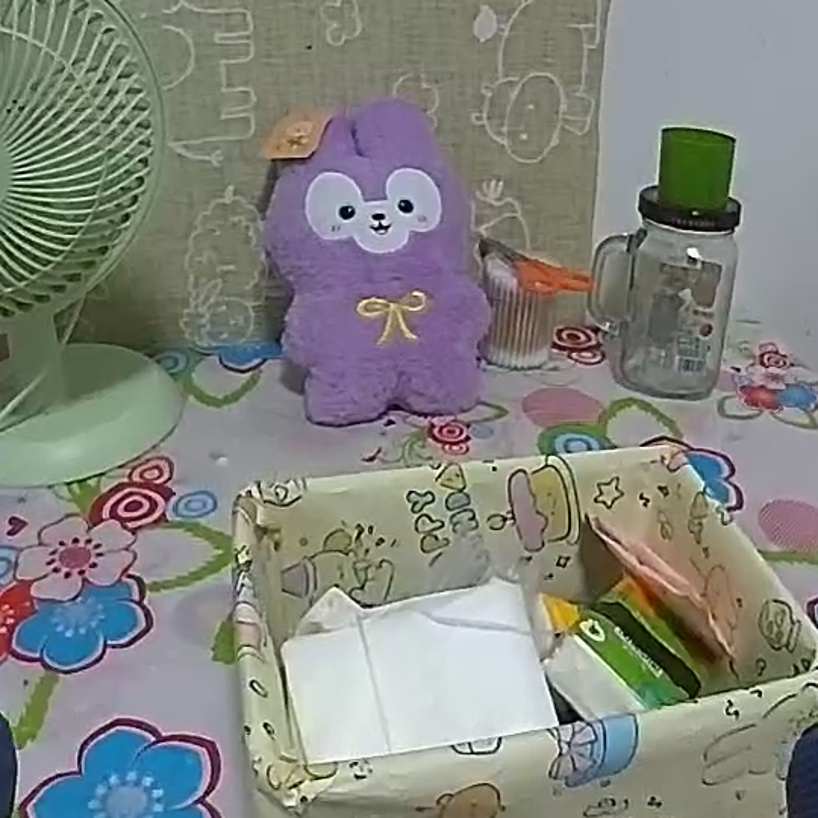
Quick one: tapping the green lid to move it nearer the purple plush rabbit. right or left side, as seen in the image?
right
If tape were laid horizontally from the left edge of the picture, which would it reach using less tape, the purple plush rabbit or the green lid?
the purple plush rabbit
